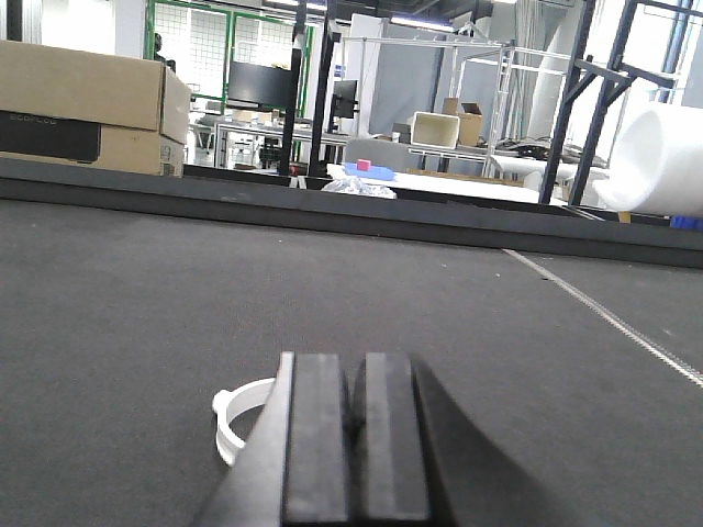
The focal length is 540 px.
Need depth of the spot at (160, 134) from the camera. Answer: around 1.072 m
Compare the spot at (202, 413) with the spot at (349, 232): which one is closer to the camera? Answer: the spot at (202, 413)
distance from the spot at (202, 413) to the spot at (349, 232)? Answer: around 0.700 m
When you look at this photo, can you tell me which of the two, the spot at (664, 231) or the spot at (178, 292), is positioned farther away from the camera that took it? Answer: the spot at (664, 231)
Does the spot at (31, 423) fall at a range of less than 0.9 m from the camera? Answer: yep
Camera-to-spot at (88, 152) range? Answer: around 1.050 m
Estimate how far the spot at (664, 231) lies from the spot at (31, 423) in the physical scene. Answer: around 1.198 m
Judging from the image, how far is the spot at (160, 134) from the spot at (88, 152)? Answer: around 0.137 m
